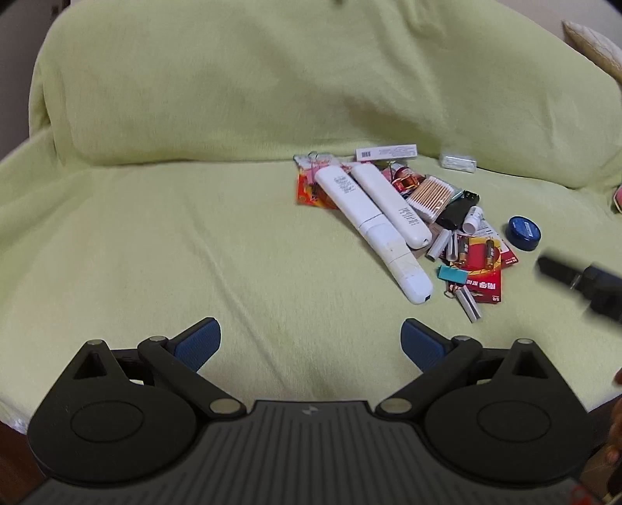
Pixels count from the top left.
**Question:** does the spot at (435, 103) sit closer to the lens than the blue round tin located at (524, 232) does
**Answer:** No.

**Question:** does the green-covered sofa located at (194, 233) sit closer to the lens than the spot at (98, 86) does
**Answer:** Yes.

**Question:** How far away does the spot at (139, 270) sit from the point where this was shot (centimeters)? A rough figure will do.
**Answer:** The camera is 34 centimeters from the spot at (139, 270).

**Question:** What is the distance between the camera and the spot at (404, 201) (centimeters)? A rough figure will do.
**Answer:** That's 43 centimeters.

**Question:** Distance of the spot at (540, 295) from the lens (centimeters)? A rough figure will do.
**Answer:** Approximately 34 centimeters.

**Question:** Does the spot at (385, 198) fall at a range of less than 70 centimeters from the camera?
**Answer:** Yes.

